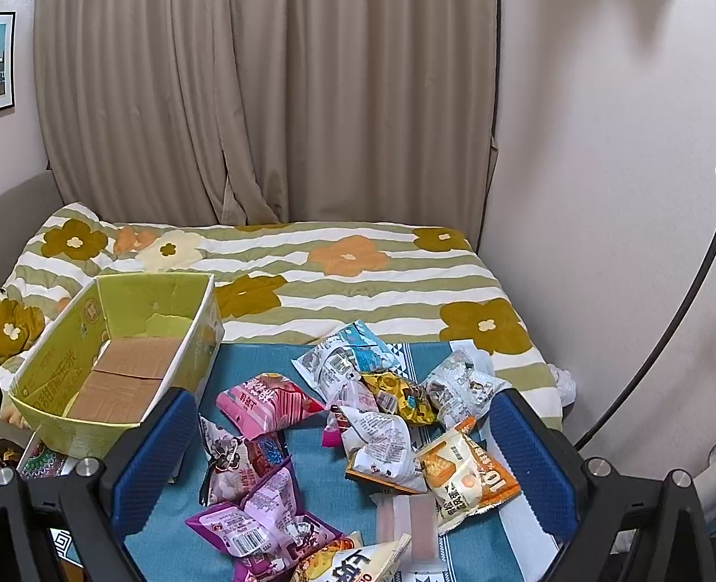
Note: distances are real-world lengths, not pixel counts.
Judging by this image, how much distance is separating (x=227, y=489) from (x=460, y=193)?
1585 millimetres

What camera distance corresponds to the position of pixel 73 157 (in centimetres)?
117.7

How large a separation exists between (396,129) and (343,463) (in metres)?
1.361

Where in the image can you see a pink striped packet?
(266, 403)

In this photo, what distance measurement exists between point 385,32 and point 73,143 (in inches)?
59.74

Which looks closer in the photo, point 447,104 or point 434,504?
point 434,504

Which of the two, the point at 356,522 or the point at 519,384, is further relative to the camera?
the point at 519,384

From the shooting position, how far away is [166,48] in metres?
0.998

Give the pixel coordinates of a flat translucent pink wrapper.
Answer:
[411,522]

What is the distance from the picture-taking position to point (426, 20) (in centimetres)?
111.5

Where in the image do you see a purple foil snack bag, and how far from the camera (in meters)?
(263, 530), 0.240 meters

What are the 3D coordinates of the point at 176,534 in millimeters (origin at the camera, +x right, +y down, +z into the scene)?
(-200, 274, 279)

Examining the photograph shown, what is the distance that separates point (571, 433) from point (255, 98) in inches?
64.14

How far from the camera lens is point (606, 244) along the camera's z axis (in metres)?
0.738

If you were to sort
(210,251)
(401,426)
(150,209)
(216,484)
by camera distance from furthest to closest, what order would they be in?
(150,209) > (210,251) > (401,426) > (216,484)

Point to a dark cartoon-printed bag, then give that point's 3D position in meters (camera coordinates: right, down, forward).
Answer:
(238, 454), at (-0.120, 0.166, 0.312)

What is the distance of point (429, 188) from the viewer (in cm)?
155.7

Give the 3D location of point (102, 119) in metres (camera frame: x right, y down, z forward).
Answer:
(-1.145, -0.787, 1.114)

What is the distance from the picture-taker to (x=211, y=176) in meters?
1.367

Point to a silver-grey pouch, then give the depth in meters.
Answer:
[462,386], 0.420 meters

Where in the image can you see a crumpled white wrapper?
[382, 442]

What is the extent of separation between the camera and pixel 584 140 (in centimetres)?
78.6

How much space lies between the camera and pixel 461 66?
4.089ft
